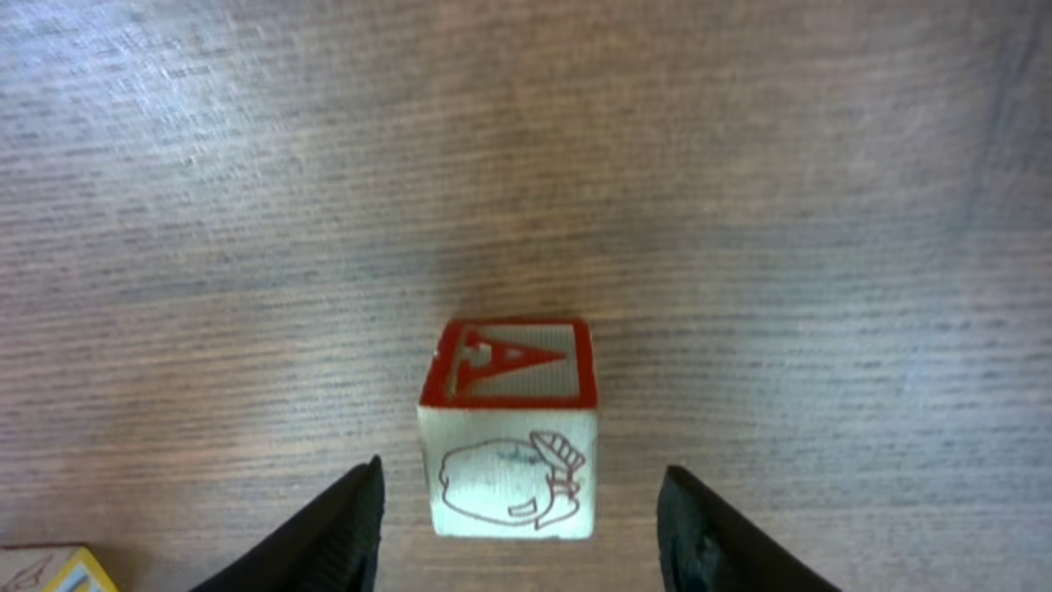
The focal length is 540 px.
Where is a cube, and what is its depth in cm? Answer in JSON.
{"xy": [505, 411], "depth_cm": 8.1}
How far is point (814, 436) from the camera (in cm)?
12.3
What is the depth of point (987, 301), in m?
0.106
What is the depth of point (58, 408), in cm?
12.9
